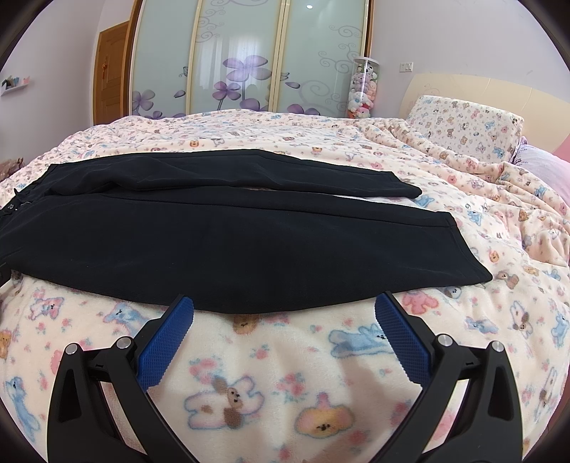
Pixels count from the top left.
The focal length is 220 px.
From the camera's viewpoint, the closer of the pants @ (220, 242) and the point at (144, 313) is the point at (144, 313).
